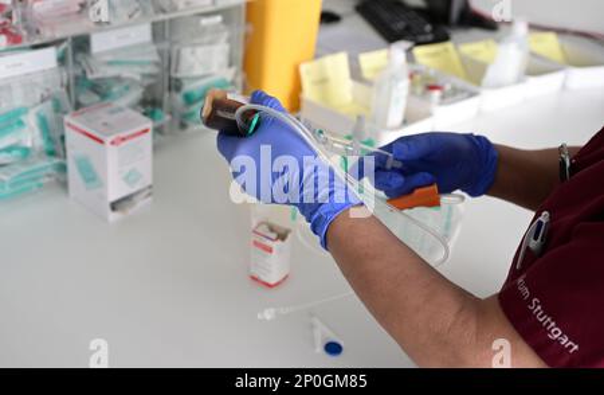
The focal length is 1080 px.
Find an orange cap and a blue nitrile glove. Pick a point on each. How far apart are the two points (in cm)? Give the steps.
Orange cap: pixel (418, 198), depth ≈ 133.1 cm
Blue nitrile glove: pixel (291, 175), depth ≈ 115.9 cm
Offset in the image plane ≈ 15.6 cm
Depth offset = 133.1 − 115.9 = 17.2 cm
Distance = √(offset in the image plane² + depth offset²) = √(15.6² + 17.2²) = 23.2 cm
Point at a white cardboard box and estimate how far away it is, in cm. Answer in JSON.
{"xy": [109, 160], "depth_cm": 142.3}
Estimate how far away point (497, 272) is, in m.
1.456
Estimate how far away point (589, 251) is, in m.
0.981
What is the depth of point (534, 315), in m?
1.002
